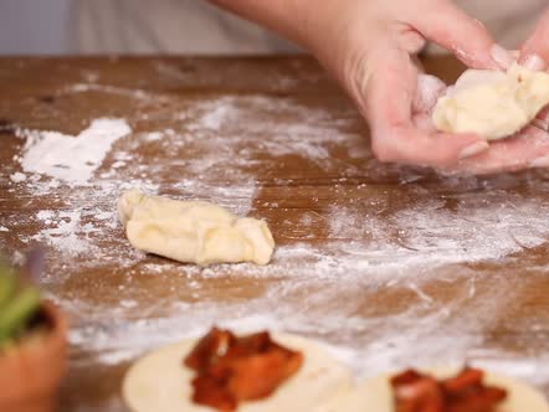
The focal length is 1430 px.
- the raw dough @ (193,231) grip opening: 3.9 cm
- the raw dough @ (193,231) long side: 10.0 cm
